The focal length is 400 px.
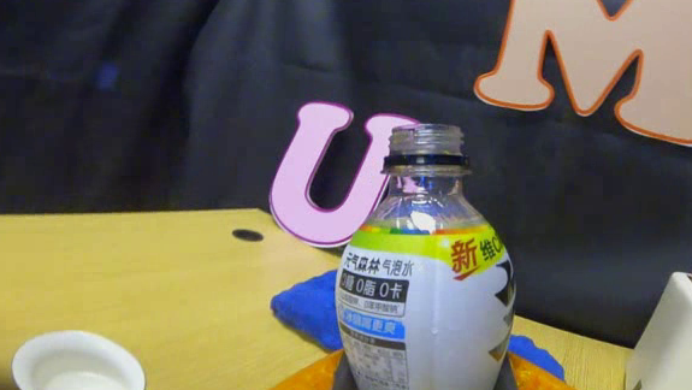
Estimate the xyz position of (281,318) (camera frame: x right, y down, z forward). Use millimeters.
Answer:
(-79, 157, 410)

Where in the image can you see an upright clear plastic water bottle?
[425, 331]

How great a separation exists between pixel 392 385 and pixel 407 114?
637 millimetres

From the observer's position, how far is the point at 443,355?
9.7 centimetres

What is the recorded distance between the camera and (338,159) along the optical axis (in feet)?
2.589

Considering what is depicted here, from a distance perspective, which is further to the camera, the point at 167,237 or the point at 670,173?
the point at 167,237

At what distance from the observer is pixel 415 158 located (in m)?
0.119

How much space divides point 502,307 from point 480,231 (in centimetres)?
2.8

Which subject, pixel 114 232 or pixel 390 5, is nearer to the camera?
pixel 114 232

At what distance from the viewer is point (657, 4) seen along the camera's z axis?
36.1 centimetres

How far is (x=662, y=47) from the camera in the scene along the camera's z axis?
1.224ft

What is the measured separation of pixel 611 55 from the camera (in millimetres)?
422

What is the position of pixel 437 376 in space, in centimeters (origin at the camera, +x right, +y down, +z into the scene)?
(2.4, 6.0, 9.8)

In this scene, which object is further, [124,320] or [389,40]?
[389,40]

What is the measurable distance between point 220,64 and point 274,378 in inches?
33.03

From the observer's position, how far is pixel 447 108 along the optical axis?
2.058 feet

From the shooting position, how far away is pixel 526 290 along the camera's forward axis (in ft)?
1.832

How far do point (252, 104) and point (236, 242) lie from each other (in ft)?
1.356
